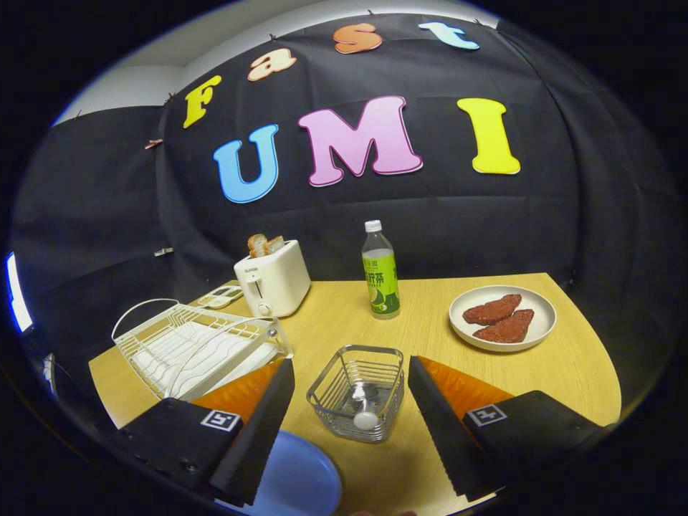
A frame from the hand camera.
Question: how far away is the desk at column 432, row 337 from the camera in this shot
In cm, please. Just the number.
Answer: 35.6

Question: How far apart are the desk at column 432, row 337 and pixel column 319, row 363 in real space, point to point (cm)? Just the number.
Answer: 19.7

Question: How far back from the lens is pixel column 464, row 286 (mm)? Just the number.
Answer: 500

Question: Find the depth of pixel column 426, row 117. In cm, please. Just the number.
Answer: 53.4

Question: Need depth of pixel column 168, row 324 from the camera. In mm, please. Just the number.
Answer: 553

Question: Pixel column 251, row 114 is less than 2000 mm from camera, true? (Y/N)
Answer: Y

